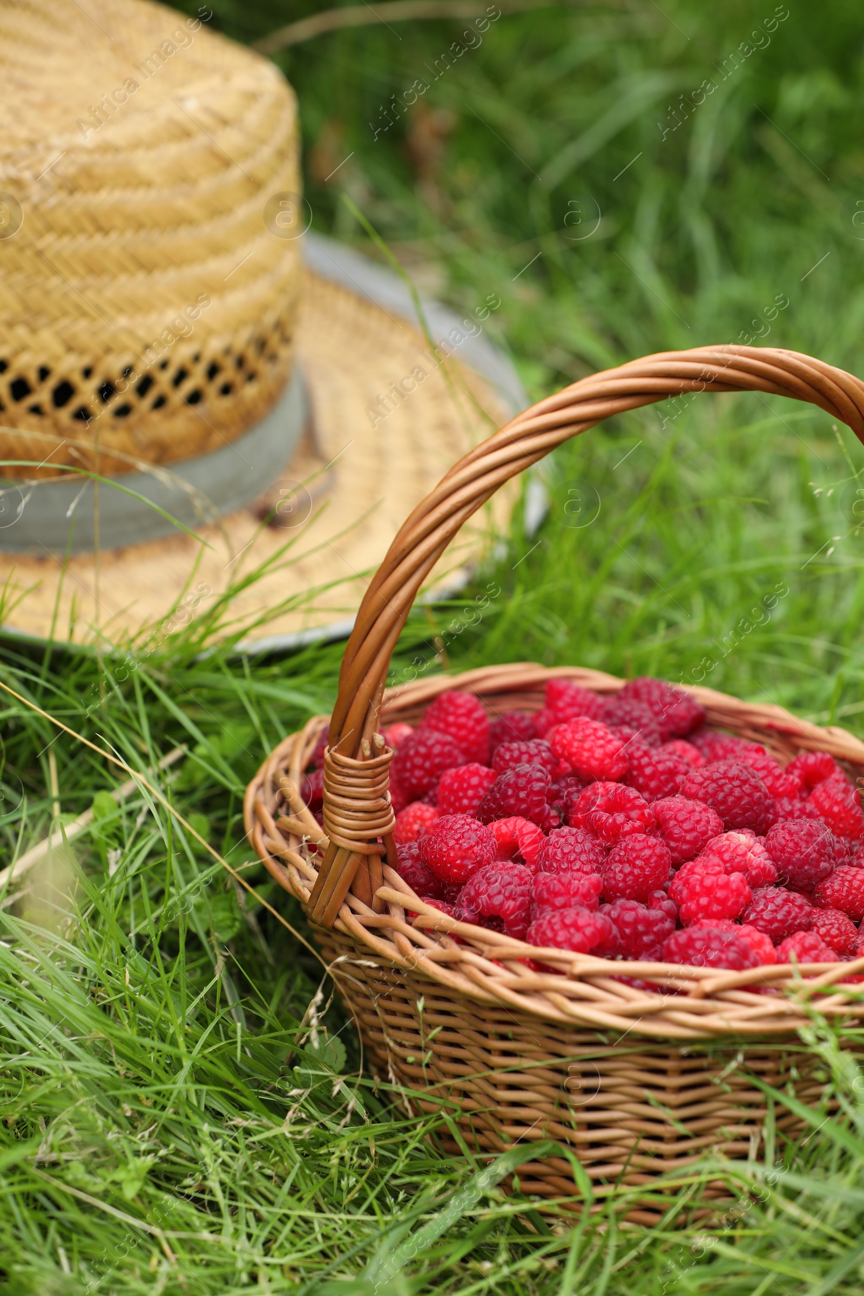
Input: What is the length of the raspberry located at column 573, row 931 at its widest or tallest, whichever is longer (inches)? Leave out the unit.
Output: 0.9
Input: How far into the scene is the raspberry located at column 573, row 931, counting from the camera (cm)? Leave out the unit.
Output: 44.8
